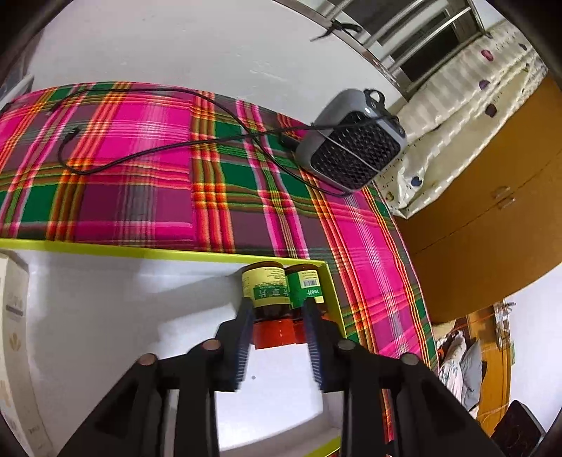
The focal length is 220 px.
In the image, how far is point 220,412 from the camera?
0.107 meters

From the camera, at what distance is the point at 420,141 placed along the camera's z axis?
1.807 ft

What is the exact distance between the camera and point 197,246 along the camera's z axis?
0.510ft

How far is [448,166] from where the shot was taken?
1.765 ft

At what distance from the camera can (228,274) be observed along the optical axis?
149 mm

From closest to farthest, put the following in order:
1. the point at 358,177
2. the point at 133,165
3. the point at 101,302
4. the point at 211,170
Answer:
the point at 101,302 < the point at 133,165 < the point at 211,170 < the point at 358,177

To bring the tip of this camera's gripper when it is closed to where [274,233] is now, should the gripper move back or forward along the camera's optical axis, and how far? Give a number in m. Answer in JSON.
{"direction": "forward", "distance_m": 0.071}

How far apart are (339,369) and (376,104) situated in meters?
0.257

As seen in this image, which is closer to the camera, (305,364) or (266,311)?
(266,311)

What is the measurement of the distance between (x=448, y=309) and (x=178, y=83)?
1.319 m

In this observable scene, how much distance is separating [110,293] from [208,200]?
11.2 cm

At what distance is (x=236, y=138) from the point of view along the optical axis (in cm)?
23.5

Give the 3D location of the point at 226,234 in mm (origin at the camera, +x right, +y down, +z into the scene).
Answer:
(-43, -10, 174)

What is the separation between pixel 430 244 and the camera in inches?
33.64

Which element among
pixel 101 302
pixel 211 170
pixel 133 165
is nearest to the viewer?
pixel 101 302

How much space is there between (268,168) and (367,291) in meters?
0.187

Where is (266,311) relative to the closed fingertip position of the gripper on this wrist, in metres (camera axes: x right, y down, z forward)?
(-0.007, 0.005, -0.002)

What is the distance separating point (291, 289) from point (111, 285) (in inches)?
4.87

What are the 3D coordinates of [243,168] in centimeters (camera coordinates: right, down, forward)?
(-3.8, -8.3, 21.8)

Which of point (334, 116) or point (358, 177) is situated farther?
point (358, 177)

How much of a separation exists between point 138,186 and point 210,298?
0.359 feet

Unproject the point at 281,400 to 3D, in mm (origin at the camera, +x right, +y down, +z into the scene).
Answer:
(3, 115, 131)

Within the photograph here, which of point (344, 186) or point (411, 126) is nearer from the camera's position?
point (344, 186)

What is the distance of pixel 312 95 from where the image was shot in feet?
1.584

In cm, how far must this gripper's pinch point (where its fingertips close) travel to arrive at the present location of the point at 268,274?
2.0

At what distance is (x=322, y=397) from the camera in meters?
0.148

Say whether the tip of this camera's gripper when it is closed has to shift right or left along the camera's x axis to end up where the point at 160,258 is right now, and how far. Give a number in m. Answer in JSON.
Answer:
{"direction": "left", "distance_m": 0.067}
